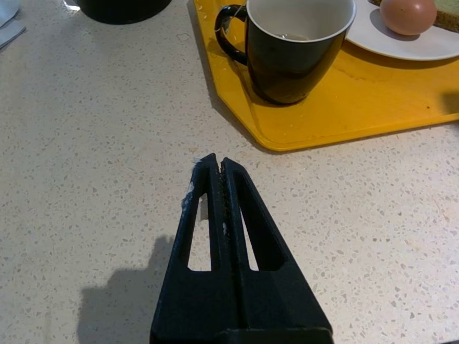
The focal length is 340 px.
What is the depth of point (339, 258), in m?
0.29
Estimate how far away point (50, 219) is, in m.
0.32
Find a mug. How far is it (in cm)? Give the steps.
Position in the image: (297, 21)
Edges: (221, 47), (340, 47)
Apparent size = 340 − 221 = 119 px
Physical size ≈ 11.7 cm
Distance = focal length × physical size ÷ apparent size = 340 × 11.7 ÷ 119 = 33.4 cm
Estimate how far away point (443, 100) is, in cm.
35.6
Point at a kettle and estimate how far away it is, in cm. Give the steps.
Position in the image: (115, 7)
Edges: (80, 7), (164, 7)
Apparent size = 164 − 80 = 84 px
Physical size ≈ 11.0 cm
Distance = focal length × physical size ÷ apparent size = 340 × 11.0 ÷ 84 = 44.5 cm
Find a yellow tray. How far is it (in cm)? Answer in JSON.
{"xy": [380, 95], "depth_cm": 36.1}
